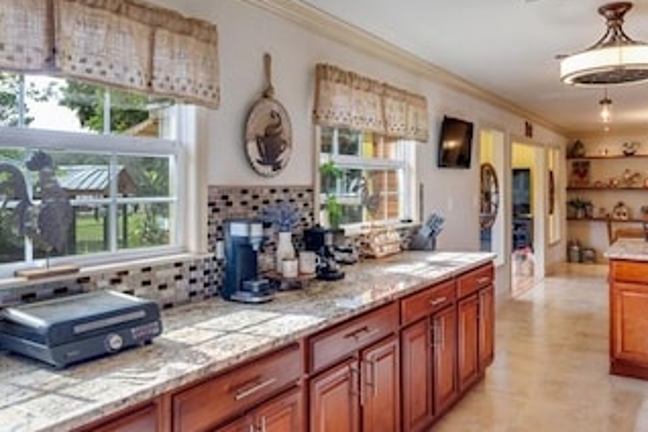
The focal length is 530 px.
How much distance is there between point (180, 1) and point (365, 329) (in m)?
1.64

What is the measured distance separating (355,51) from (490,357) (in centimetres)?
232

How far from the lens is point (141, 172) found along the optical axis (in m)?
2.31

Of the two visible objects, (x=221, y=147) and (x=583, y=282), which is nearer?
(x=221, y=147)

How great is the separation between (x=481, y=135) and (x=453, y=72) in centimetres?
165

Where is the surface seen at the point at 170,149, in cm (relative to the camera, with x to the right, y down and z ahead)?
(-68, -30, 237)

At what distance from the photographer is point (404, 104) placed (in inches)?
154

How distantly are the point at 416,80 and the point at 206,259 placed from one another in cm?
260

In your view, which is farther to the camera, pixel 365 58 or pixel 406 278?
pixel 365 58

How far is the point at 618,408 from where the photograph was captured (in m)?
3.25

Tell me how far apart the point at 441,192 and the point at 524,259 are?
460 centimetres

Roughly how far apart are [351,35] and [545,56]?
5.49 feet

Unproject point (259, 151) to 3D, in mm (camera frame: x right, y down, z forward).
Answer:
(-322, -340, 2717)

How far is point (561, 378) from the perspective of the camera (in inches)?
148

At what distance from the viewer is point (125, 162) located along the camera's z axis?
225 cm

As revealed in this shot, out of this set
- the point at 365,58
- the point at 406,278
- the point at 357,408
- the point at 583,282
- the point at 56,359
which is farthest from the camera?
the point at 583,282

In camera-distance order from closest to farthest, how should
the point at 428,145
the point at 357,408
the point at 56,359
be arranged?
the point at 56,359
the point at 357,408
the point at 428,145

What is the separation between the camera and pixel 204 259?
2.42 meters

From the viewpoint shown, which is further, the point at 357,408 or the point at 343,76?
the point at 343,76

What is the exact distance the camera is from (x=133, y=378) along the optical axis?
4.80ft

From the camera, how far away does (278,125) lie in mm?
2801

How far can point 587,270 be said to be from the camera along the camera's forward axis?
8.52 metres

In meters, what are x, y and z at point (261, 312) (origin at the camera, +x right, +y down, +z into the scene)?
(-0.24, 0.38, 2.15)
